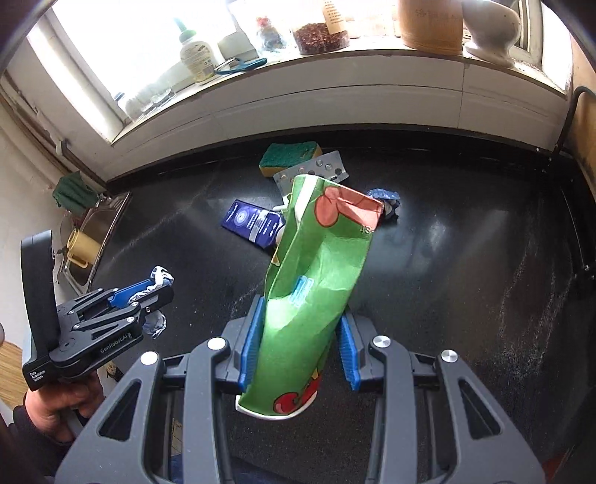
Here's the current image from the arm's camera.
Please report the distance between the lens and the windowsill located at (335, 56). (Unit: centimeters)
24cm

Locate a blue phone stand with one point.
Blue phone stand not visible

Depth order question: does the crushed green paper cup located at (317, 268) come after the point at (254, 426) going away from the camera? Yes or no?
No

